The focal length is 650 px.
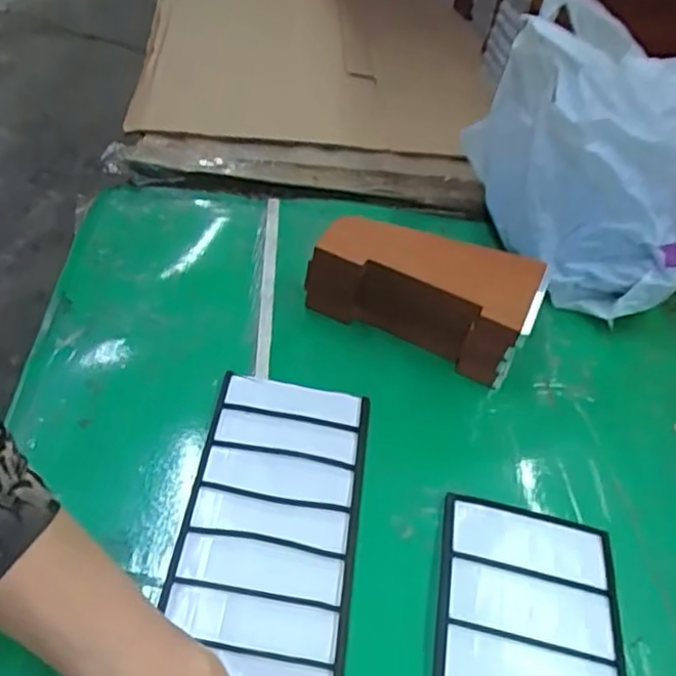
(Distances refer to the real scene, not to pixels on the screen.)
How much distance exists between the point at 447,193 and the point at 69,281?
348 mm

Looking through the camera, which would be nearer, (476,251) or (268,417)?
(268,417)

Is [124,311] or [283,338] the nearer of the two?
[124,311]

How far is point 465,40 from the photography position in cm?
83.4

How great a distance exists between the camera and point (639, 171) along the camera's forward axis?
1.570ft

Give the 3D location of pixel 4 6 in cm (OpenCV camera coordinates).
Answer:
(-121.7, -121.0, 228.9)

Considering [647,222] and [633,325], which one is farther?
[633,325]

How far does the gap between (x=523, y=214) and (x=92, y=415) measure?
1.188ft

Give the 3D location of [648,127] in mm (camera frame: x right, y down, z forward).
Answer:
(220, -150, 470)

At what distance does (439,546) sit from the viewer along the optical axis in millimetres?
387

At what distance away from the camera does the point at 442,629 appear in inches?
13.68

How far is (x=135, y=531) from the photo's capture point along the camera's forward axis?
1.198 feet

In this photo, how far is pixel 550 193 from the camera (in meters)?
0.502

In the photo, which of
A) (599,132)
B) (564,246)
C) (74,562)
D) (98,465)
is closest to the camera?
(74,562)

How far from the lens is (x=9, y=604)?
26.6cm

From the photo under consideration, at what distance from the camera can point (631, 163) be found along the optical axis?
1.565 feet

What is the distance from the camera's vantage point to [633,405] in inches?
18.93

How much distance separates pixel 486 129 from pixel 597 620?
379 millimetres

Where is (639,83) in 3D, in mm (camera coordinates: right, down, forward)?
(212, -180, 465)

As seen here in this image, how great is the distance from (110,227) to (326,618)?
0.348 m

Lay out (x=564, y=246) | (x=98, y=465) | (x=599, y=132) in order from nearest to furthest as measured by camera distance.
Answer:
(x=98, y=465)
(x=599, y=132)
(x=564, y=246)

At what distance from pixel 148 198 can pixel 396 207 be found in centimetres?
22.4

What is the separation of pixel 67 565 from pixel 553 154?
0.412 m
